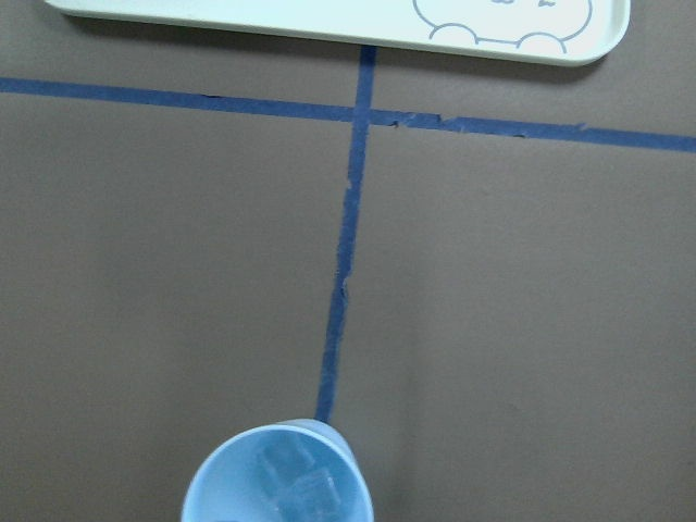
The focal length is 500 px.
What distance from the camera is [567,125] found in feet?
1.011

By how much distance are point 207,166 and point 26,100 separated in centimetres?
12.8

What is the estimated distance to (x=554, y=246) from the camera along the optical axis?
298 mm

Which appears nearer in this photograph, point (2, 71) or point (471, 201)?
point (471, 201)

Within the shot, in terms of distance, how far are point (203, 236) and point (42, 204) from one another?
10.4 centimetres

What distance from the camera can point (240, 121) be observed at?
31.5cm

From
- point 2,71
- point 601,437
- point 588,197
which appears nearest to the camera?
point 601,437

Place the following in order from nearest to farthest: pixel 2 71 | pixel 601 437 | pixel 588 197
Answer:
pixel 601 437, pixel 588 197, pixel 2 71

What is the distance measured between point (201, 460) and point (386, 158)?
0.681 feet

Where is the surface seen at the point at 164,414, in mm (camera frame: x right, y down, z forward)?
(-106, 90, 290)

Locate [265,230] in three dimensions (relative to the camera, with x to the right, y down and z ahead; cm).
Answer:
(-5.1, -1.8, 30.4)

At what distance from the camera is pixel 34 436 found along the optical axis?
29.1 cm

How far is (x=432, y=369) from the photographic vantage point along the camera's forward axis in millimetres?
289

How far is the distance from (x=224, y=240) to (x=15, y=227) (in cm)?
13.1

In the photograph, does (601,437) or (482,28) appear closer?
(601,437)

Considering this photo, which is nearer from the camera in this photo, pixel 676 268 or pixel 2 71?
pixel 676 268

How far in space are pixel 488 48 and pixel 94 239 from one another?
269mm

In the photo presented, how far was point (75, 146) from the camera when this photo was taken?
316 mm

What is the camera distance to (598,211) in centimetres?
30.0

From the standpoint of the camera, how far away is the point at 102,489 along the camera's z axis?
11.22 inches

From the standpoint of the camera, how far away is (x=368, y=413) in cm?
28.7

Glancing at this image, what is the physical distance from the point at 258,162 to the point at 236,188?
0.021m

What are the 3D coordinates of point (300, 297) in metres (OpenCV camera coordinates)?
(-0.029, 0.023, 0.298)
